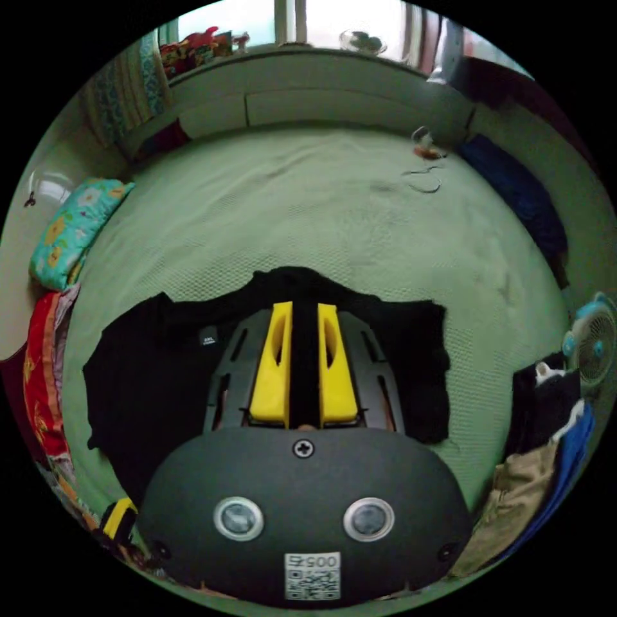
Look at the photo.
Looking at this photo, what's the depth of point <175, 288>?
As far as I can tell, point <175, 288> is 10.2in from the camera.
Checking: how far is point <452, 241> from point <394, 247>?
The vector from point <452, 241> to point <394, 247> has a length of 6.4in.
Point <450, 294> and point <261, 185>: how much farther off is the second one?
The extra depth of point <261, 185> over point <450, 294> is 4.8in.
What's the camera depth reading for point <452, 241>?
In this image, the depth of point <452, 241> is roughly 11.9in.
Depth reading at point <394, 247>?
From the viewpoint of this photo, point <394, 247> is 11.5in away.
Where along the depth axis is point <271, 222>, counting from the camera?
Point <271, 222> lies at roughly 12.5in from the camera.
